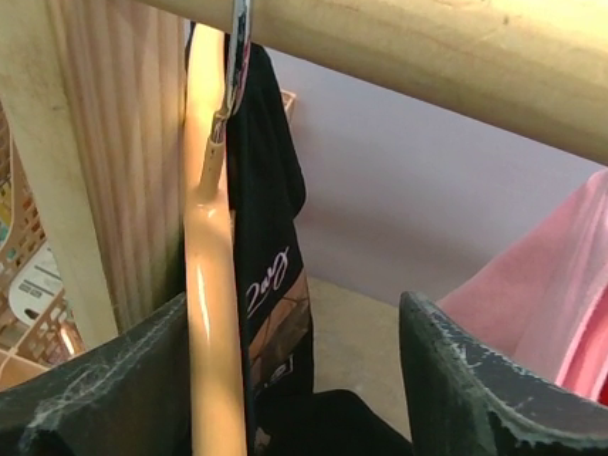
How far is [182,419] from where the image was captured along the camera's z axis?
5.00 inches

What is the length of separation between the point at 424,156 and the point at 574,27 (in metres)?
0.47

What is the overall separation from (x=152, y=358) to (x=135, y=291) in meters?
0.07

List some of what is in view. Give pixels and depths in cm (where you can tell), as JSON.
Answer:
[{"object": "wooden rail", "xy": [466, 20], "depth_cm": 7.8}, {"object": "peach hanger", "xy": [213, 348]}]

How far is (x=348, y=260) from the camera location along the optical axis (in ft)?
2.25

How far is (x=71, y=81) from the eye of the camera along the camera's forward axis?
0.332 feet

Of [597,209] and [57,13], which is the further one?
[597,209]

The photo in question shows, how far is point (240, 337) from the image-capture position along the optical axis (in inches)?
5.31

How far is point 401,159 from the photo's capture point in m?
0.55

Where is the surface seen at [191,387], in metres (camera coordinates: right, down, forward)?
(-0.026, 0.037, 0.130)

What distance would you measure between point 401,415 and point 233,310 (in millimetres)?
547

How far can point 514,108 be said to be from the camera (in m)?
0.08

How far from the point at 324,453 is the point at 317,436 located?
1.7 cm

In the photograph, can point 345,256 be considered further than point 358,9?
Yes

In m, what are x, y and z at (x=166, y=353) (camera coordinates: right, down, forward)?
(-0.028, 0.025, 0.115)

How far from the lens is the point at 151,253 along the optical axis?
0.18 meters

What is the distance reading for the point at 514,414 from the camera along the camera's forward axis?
0.07m
